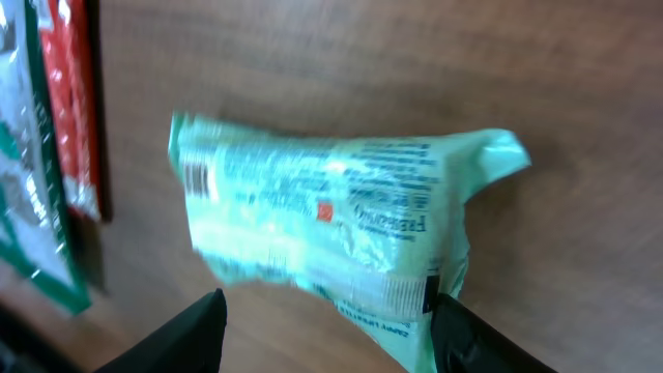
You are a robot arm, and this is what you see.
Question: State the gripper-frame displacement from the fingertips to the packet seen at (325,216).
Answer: 0.0 inches left / 0.9 inches up / 0.5 inches forward

